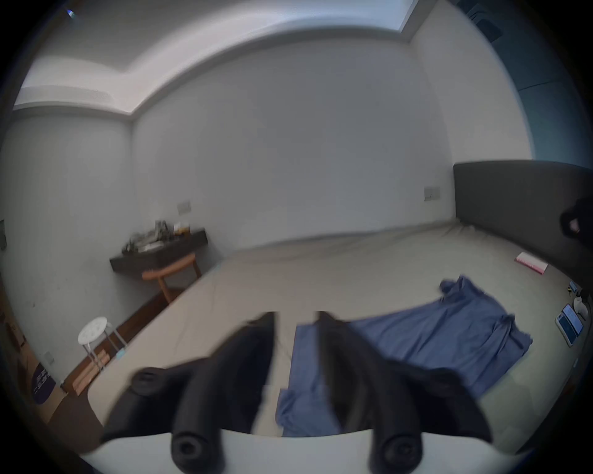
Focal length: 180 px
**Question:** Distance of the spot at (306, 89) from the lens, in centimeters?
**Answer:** The spot at (306, 89) appears at a camera distance of 105.3 centimeters.

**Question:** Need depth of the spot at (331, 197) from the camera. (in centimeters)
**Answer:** The spot at (331, 197) appears at a camera distance of 126.7 centimeters.

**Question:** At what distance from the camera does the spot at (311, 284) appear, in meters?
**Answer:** Measured from the camera, the spot at (311, 284) is 0.744 meters away.

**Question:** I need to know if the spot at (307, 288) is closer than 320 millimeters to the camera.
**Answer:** no

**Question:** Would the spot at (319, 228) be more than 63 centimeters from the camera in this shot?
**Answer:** yes

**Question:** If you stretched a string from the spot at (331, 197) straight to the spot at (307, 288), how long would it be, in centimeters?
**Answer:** The vector from the spot at (331, 197) to the spot at (307, 288) has a length of 78.2 centimeters.

